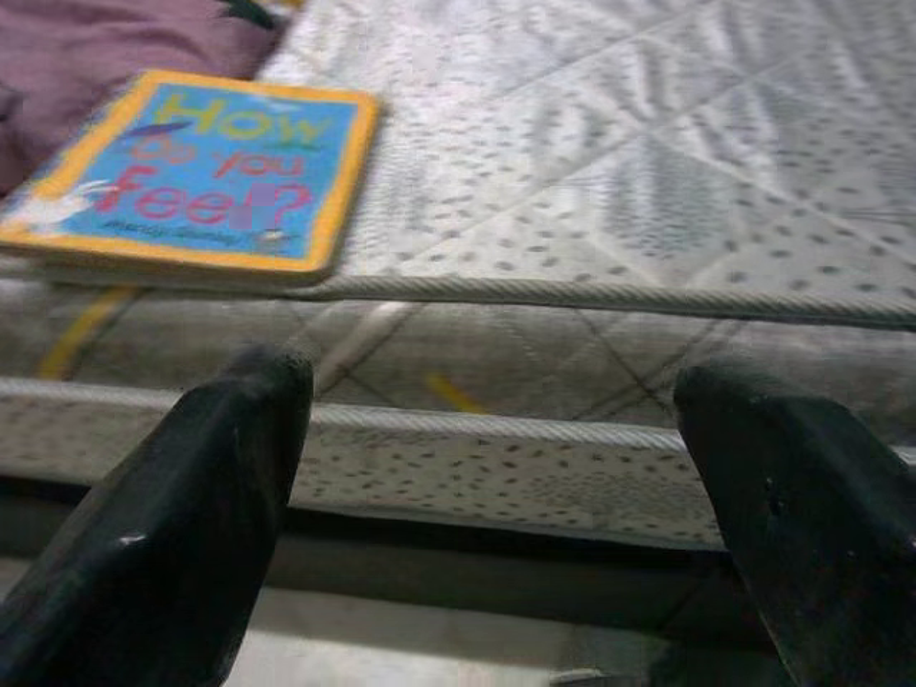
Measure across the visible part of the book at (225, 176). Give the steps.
Real span ≈ 16.6 cm
Endpoints: (55, 158), (354, 190)
Span in pixels = √((354 − 55)² + (190 − 158)²) = 301 px
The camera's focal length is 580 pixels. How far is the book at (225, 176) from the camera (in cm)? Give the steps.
Distance from the camera = focal length × real span / span in pixels = 580 × 16.6 / 301 = 32.0 cm
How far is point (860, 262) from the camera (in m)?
0.267
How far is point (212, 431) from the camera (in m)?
0.067
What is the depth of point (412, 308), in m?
0.277
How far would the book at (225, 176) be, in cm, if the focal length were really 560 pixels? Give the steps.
Distance from the camera = focal length × real span / span in pixels = 560 × 16.6 / 301 = 30.9 cm
